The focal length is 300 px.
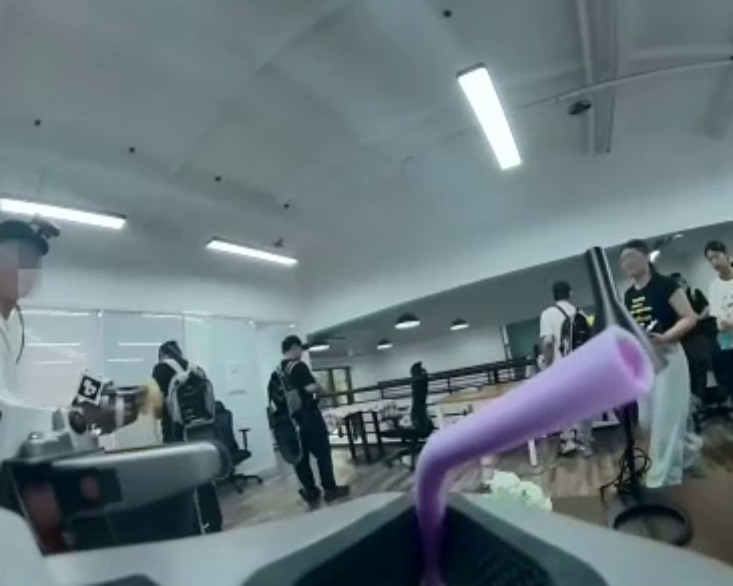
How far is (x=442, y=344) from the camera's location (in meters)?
4.84

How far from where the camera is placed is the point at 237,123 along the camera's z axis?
3.01 metres

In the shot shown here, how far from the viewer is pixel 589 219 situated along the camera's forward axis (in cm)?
304.6

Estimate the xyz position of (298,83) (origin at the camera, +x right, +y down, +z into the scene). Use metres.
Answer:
(-0.686, -1.914, 2.658)

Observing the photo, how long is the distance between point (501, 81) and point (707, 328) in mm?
2954

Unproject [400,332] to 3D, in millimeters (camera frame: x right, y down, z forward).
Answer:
(586, 679, 5293)

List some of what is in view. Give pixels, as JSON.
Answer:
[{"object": "straw", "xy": [525, 406]}]

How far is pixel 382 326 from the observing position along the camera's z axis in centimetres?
551.3

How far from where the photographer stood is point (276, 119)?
3.05 meters

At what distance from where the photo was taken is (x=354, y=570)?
0.193 ft

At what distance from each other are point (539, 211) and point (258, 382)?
4745 millimetres

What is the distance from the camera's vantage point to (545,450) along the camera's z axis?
7.627 feet

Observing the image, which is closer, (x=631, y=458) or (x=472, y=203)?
(x=631, y=458)

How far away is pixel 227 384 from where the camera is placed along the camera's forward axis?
4.31 m

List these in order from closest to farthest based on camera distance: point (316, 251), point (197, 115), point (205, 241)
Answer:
point (197, 115) → point (205, 241) → point (316, 251)

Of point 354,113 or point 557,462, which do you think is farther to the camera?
point 354,113

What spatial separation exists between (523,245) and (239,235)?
4220 mm

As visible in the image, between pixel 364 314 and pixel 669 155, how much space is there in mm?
4829
